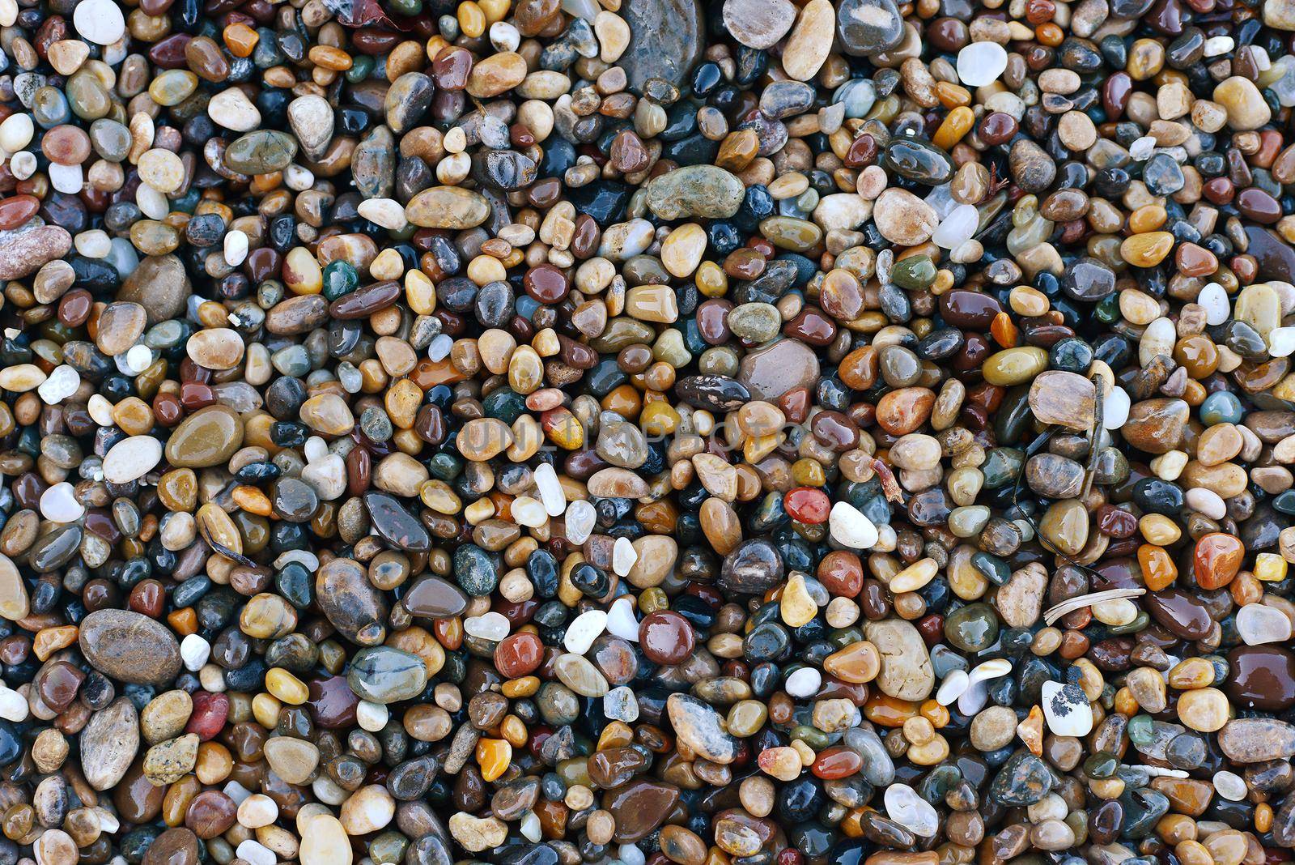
Give the true size of the smooth round stone seen at (129, 646) along its longest axis. I need it in mm.
Answer: approx. 32 mm
Does the smooth round stone seen at (129, 646) stretch wider than 10 mm?
Answer: yes
Give me the range from the camera to the smooth round stone seen at (129, 646). I need it in mm.
Answer: approx. 386 mm
